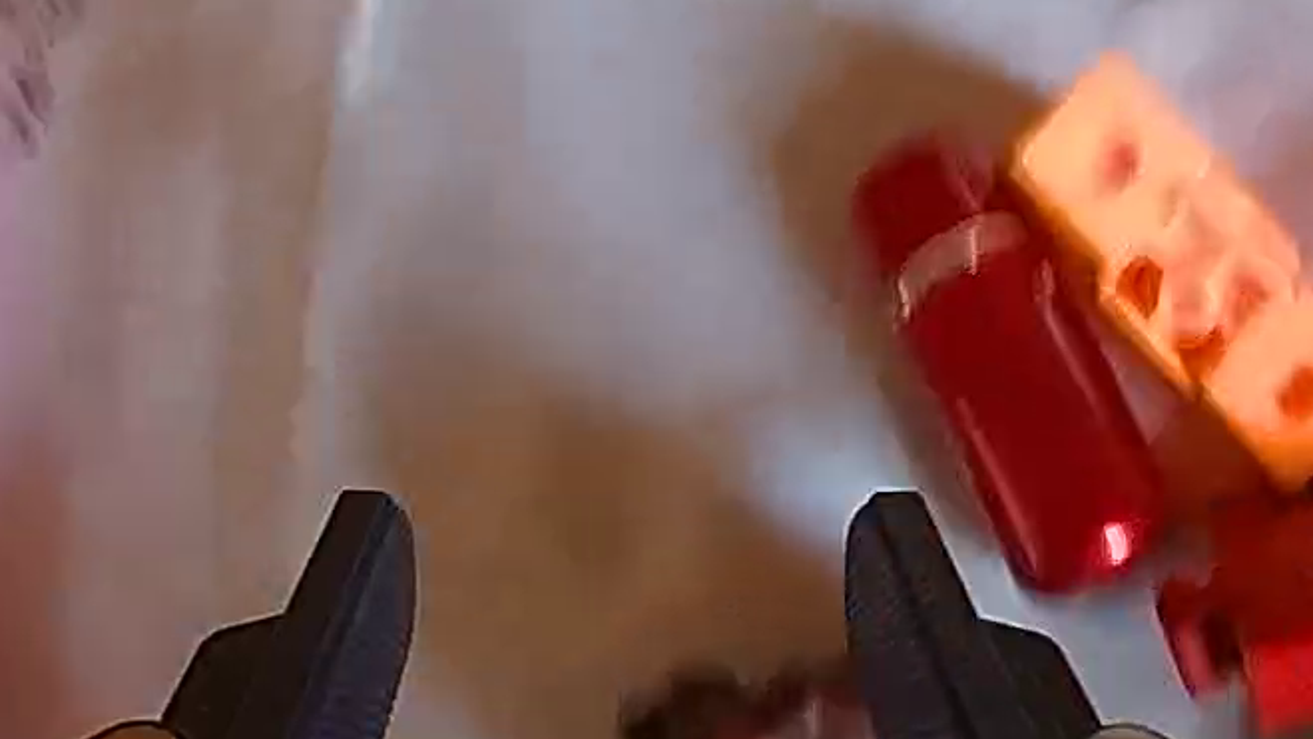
Need depth of the red tube from the camera. [millimetres] 161
Compute the norm of the vector from the orange block at (1202,275) to the red tube at (1025,383). [millimetres] 29
need width of the red tube
[millimetres] 24
